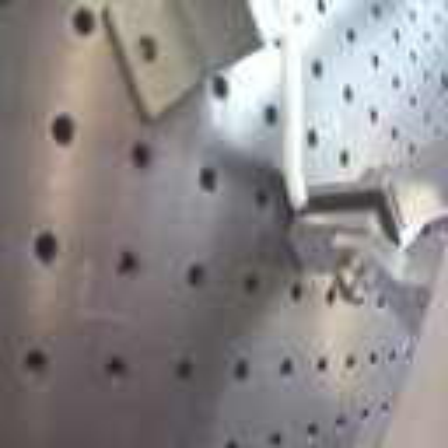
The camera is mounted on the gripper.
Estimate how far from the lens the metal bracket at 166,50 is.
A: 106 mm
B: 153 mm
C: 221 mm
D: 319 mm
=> A
